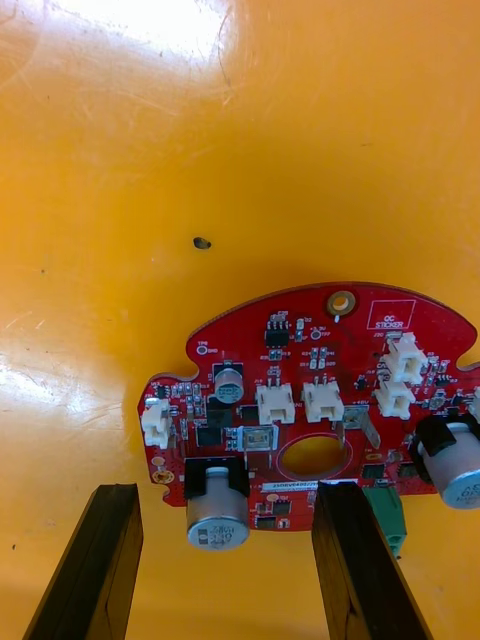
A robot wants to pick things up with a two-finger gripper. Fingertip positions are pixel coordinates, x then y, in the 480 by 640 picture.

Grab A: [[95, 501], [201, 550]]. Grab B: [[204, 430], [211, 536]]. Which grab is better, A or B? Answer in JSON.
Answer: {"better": "B", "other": "misses"}

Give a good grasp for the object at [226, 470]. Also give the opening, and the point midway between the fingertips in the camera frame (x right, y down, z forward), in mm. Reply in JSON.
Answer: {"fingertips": [[146, 491], [288, 486]], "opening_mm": 38, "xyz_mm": [-3, 48, 105]}

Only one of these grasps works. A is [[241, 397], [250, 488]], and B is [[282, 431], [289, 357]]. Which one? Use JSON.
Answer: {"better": "B", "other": "blocked"}

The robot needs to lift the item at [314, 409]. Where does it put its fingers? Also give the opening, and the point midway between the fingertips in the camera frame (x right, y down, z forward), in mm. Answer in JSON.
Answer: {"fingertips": [[294, 437], [305, 348]], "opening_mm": 28, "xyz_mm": [16, 20, 92]}

